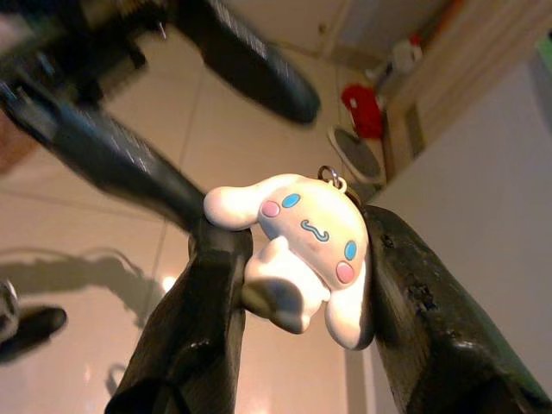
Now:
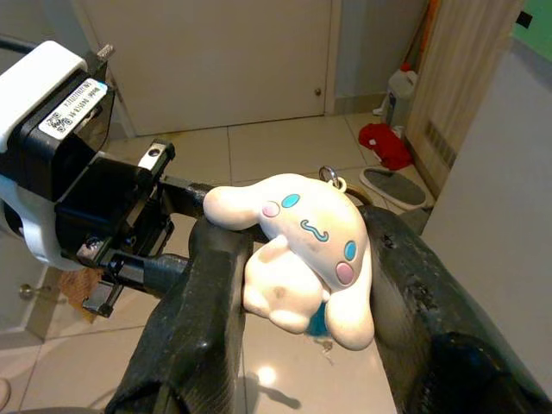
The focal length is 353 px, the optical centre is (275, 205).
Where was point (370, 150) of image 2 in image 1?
[348, 111]
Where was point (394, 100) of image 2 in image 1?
[390, 69]
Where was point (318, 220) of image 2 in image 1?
moved
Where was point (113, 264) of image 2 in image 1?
moved
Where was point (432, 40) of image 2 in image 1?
[453, 23]
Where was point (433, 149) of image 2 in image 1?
[406, 132]
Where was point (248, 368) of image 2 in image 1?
[156, 274]
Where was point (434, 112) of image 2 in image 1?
[423, 97]
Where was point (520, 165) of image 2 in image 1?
[482, 176]
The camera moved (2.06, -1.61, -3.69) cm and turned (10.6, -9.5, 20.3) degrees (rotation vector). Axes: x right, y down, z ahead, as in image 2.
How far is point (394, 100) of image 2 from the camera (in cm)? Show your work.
In image 1: (390, 69)
Lens distortion: small
With the camera's turn undone = (390, 69) rotated by (-10.6, 9.5, -20.3) degrees = (404, 92)
Parallax in x = 404 - 394 = 10 px
Pixels from centre = 404 - 275 = 129 px
Depth = (focal length * move right - pixels from centre * move ahead) / parallax = (353 * 2.06 - 129 * (-3.69)) / 10 = (727.18 - (-476.01)) / 10 = 1203.19 / 10 = 120.3 cm
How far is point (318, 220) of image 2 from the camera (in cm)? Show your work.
In image 1: it moved, so can't triangulate
Depth ≈ 8.5 cm
